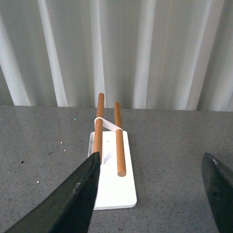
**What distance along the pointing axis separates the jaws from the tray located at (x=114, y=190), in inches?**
8.2in

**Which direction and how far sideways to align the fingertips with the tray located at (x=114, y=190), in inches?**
Left by 1.8in

